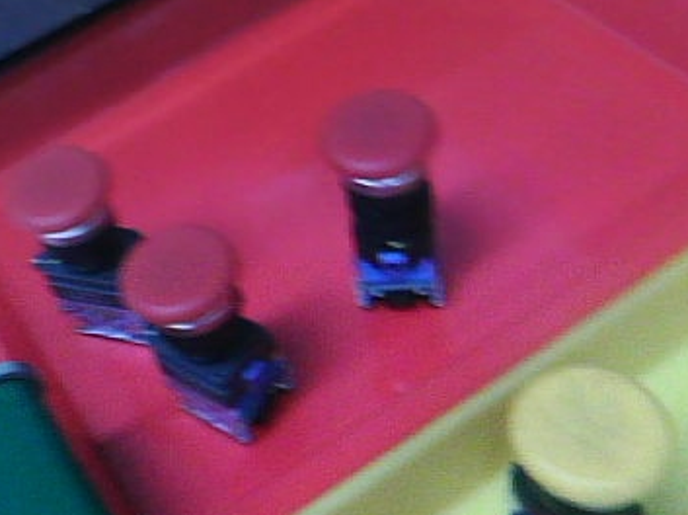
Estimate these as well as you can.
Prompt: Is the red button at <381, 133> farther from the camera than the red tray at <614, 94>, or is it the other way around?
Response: The red tray.

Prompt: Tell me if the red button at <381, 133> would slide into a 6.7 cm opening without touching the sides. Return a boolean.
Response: True

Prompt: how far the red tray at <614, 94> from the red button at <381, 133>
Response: About 0.147 m.

